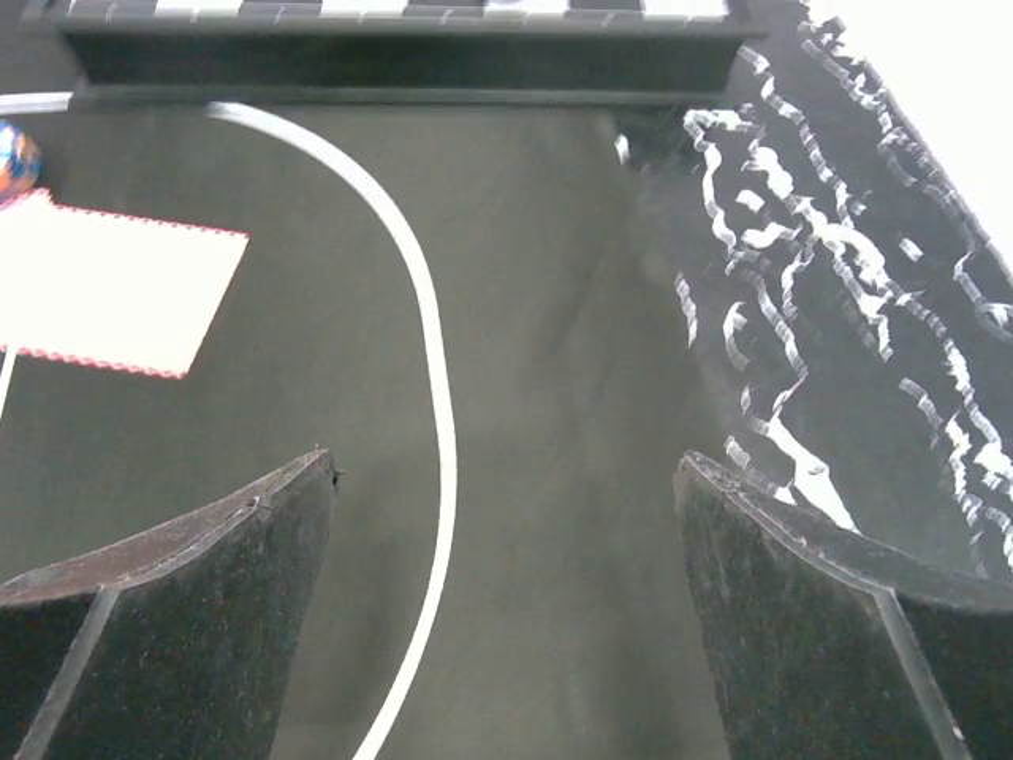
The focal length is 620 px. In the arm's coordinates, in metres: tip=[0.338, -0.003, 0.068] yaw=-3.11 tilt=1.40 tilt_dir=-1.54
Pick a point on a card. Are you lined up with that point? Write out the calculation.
Card: at (111, 285)
Going straight down, the gripper lands at: (497, 536)
Offset right in the picture: about -0.149 m
Offset up in the picture: about 0.094 m
Picture right, in the arm's axes = (cos(yaw), sin(yaw)) = (cos(-3.11), sin(-3.11)) = (-1.000, -0.032)
Picture up, in the arm's axes = (-sin(yaw), cos(yaw)) = (0.032, -1.000)
Move = offset right * picture right + offset up * picture up = -0.149 * (-1.000, -0.032) + 0.094 * (0.032, -1.000) = (0.152, -0.089) m
New position = tip + move = (0.338, -0.003) + (0.152, -0.089) = (0.490, -0.092) m
Distance to move = sqrt(0.152^2 + (-0.089)^2) = 0.176 m
Lined up (within 0.02 m)? 0.176 >= 0.02, so no
